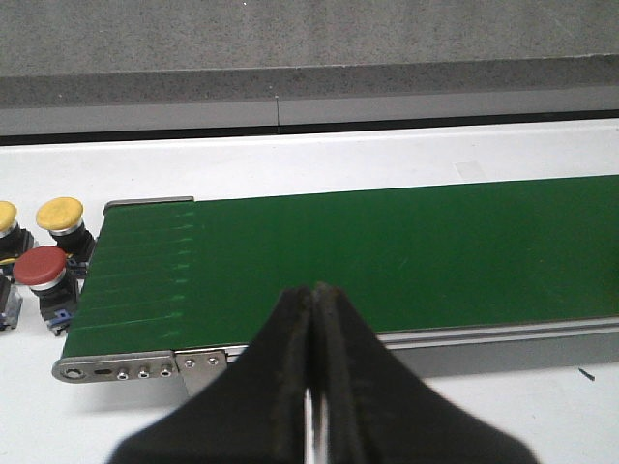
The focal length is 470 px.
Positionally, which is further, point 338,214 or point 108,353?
point 338,214

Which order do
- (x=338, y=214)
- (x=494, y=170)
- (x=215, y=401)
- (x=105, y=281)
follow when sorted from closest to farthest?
(x=215, y=401) → (x=105, y=281) → (x=338, y=214) → (x=494, y=170)

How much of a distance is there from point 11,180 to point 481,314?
1.716ft

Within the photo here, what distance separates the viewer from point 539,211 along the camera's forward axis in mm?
417

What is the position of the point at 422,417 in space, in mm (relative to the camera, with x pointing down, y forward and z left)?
(28, 66, -15)

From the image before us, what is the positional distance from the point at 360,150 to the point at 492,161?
160 millimetres

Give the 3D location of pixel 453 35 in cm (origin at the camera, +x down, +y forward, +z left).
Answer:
(-22.2, 60.3, -18.0)

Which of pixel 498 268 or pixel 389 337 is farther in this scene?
pixel 498 268

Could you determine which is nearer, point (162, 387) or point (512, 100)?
point (162, 387)

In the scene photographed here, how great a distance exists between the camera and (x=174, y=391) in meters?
0.37

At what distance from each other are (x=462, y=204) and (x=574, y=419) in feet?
0.61

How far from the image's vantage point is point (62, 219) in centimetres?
40.5

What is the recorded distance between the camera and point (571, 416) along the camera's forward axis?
14.17 inches

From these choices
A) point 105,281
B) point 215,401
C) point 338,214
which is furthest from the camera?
point 338,214

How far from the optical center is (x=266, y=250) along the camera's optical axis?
0.39 meters

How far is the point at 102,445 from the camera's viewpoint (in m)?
0.35

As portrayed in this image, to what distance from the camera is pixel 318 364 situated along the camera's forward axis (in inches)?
4.04

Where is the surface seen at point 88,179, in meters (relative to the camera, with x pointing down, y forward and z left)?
(-0.036, 0.553, 0.257)

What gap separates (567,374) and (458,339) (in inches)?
4.48

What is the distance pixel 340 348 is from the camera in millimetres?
86

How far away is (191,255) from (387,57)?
1.112 feet

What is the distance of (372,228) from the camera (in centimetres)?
40.3

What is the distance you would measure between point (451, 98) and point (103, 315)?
46.9 cm
